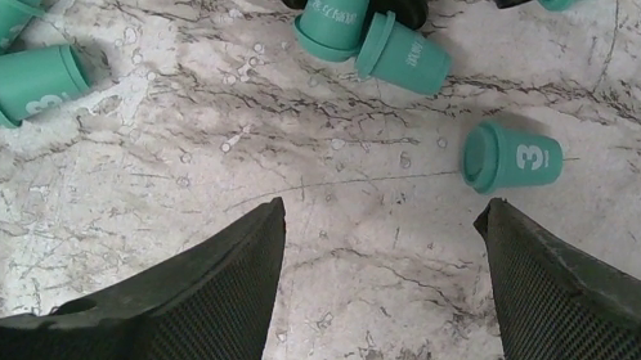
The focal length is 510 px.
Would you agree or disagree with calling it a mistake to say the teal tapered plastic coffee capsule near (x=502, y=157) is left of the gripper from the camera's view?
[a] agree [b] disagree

a

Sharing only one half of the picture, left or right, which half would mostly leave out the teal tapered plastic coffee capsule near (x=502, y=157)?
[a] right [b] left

b

